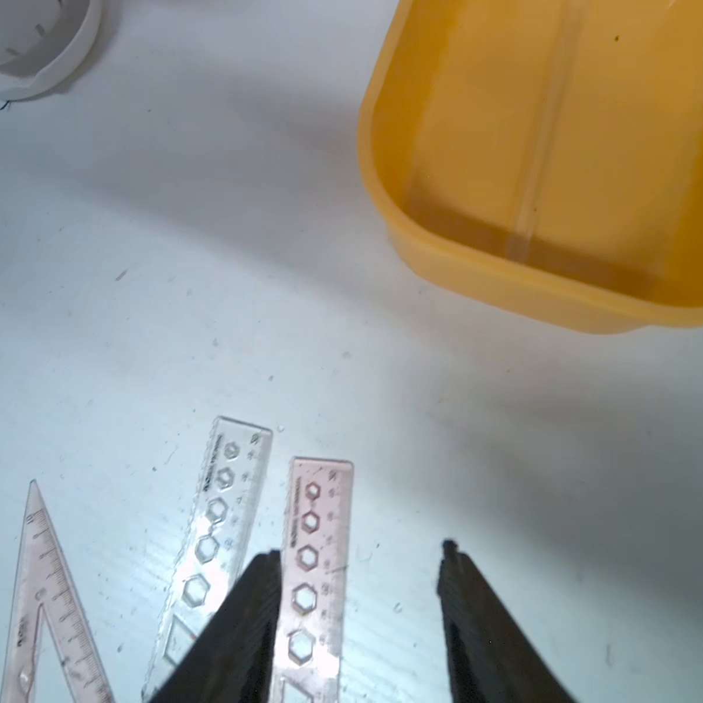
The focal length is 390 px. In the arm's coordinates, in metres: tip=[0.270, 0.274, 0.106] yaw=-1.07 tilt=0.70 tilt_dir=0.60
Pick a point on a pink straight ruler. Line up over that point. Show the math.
Pink straight ruler: pixel (330, 518)
Spot straight below the gripper: (374, 510)
Gap right in the picture ≈ -0.021 m
Gap up in the picture ≈ -0.003 m
Picture right, in the arm's axes = (cos(yaw), sin(yaw)) = (cos(-1.07), sin(-1.07)) = (0.480, -0.877)
Picture up, in the arm's axes = (-sin(yaw), cos(yaw)) = (0.877, 0.480)
Move = gap right × picture right + gap up × picture up = -0.021 × (0.480, -0.877) + (-0.003) × (0.877, 0.480) = (-0.013, 0.017) m
Target = tip + move = (0.270, 0.274) + (-0.013, 0.017) = (0.257, 0.291) m
Length of the move = √((-0.013)² + 0.017²) = 0.021 m
Lined up before moving (within 0.02 m)? 0.021 ≥ 0.02, so no
